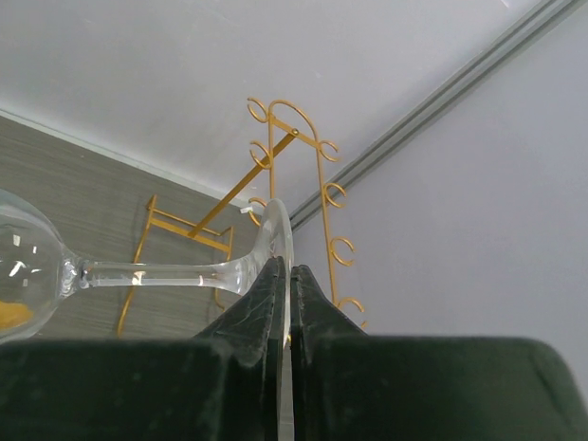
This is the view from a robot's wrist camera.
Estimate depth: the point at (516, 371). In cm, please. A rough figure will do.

3cm, roughly.

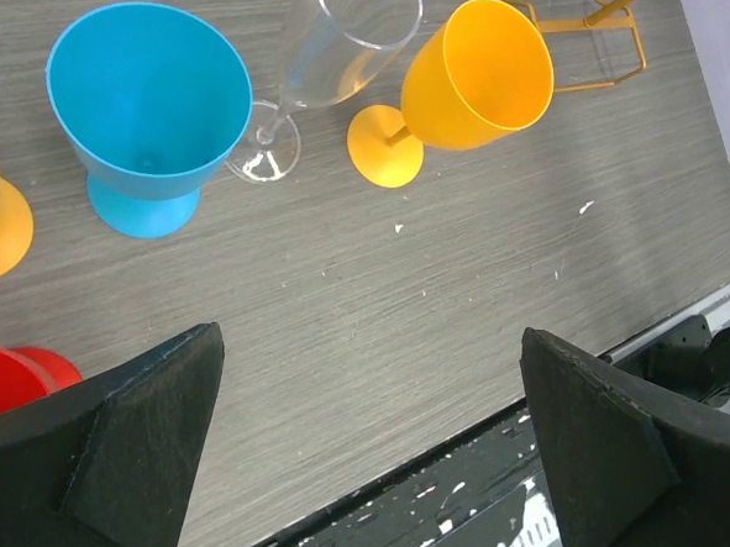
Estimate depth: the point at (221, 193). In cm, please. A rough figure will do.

41cm, roughly.

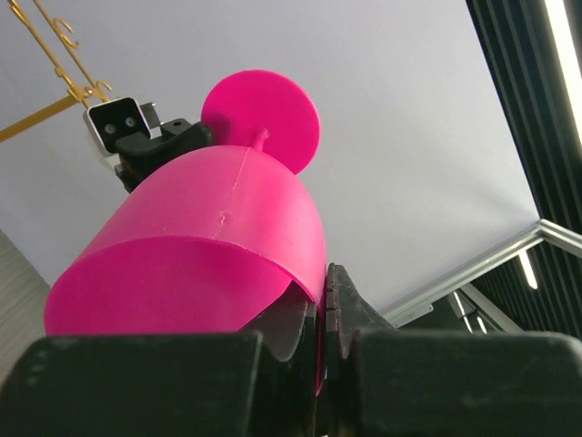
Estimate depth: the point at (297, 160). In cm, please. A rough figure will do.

24cm, roughly.

